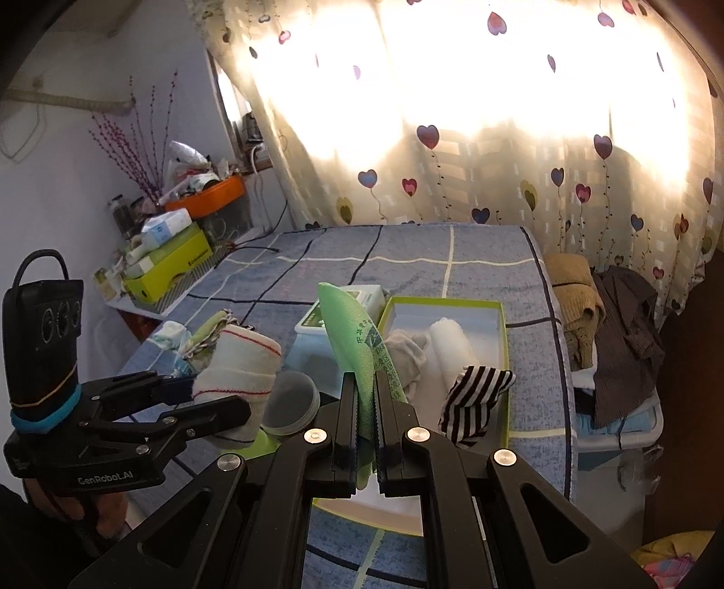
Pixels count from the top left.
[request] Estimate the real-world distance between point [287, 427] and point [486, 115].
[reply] about 69.2 centimeters
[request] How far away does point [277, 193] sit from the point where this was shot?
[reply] about 83.8 centimeters
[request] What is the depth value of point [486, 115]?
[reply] about 47.3 centimeters
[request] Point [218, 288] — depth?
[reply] about 59.3 centimeters
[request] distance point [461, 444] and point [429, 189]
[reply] about 62.4 centimeters
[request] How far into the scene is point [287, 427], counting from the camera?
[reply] about 23.1 centimeters
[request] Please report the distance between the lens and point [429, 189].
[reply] about 66.3 centimeters
